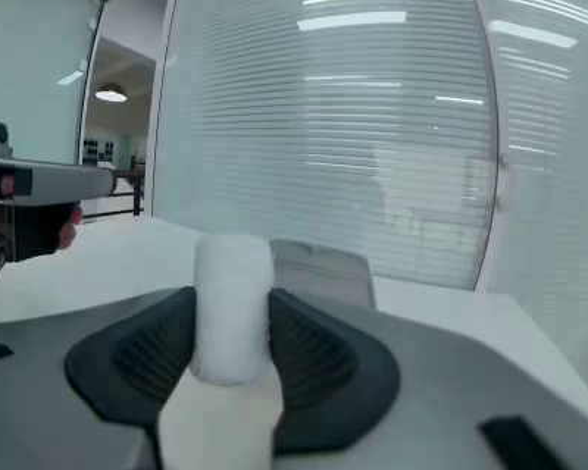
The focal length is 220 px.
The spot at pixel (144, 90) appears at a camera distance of 2126 mm.
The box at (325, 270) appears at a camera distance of 411 mm.
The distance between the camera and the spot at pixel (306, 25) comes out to 469 mm.
